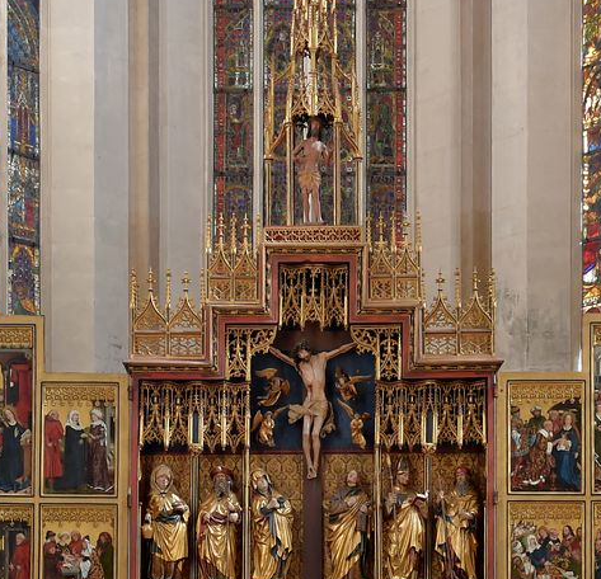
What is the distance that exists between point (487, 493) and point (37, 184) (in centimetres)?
872

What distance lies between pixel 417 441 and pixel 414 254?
173cm

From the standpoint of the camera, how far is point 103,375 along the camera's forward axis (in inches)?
787

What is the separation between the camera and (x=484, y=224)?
26.1 metres

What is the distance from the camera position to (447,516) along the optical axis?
65.5ft

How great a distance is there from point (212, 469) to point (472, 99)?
308 inches

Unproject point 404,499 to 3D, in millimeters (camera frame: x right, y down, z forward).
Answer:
(951, 1918, 20012)

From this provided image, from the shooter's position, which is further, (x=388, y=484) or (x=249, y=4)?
(x=249, y=4)

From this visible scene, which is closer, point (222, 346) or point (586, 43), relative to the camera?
point (222, 346)

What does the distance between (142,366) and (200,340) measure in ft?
2.01

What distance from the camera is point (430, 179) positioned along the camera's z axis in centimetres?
2664

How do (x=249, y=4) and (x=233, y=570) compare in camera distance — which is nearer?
(x=233, y=570)

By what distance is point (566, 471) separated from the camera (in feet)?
64.8

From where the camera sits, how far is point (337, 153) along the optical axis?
2095 centimetres

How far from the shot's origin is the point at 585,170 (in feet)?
85.2

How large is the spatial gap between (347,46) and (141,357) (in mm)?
8477

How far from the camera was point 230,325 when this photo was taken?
20.2 metres

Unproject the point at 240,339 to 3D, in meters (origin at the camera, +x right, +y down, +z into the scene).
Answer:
(-0.55, 0.46, 20.24)

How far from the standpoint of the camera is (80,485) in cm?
1980

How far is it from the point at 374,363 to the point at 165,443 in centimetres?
207

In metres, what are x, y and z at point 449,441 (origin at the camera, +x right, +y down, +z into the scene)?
(1.37, 1.40, 20.23)
